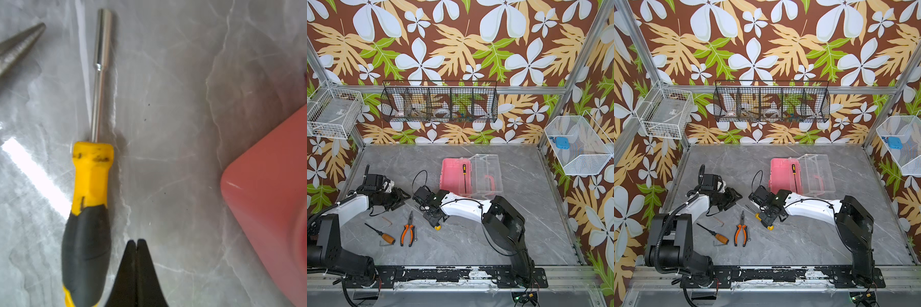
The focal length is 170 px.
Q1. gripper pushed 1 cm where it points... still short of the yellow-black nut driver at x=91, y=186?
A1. Yes

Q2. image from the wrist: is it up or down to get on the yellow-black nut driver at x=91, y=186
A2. Up

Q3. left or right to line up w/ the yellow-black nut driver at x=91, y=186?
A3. Left

